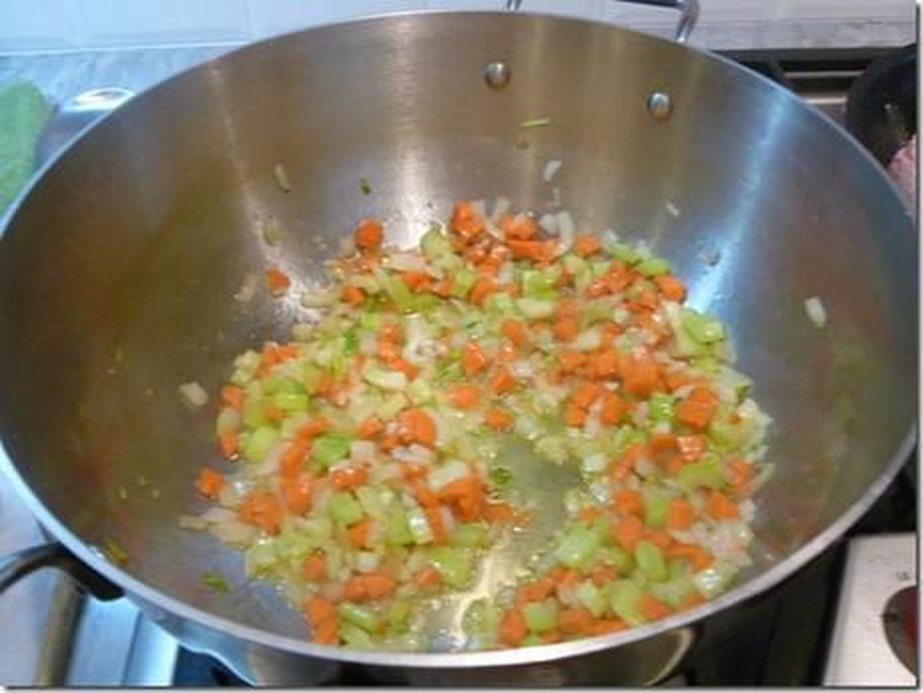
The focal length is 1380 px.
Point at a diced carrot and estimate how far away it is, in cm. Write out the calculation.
Location: (322, 619)
Edge pixels: (316, 597), (330, 643)
Size in the image = √((330 − 316)² + (643 − 597)²) = 48 px
Actual size ≈ 1.5 cm
Depth = focal length × actual size ÷ size in the image = 1380 × 1.5 ÷ 48 = 43.1 cm
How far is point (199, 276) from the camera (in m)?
0.521
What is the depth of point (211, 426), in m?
0.509
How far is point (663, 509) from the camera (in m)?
0.469
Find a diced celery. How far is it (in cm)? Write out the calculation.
Location: (701, 473)
Edge pixels: (677, 479), (721, 471)
Size in the image = √((721 − 677)² + (479 − 471)²) = 45 px
Actual size ≈ 1.5 cm
Depth = focal length × actual size ÷ size in the image = 1380 × 1.5 ÷ 45 = 46.0 cm
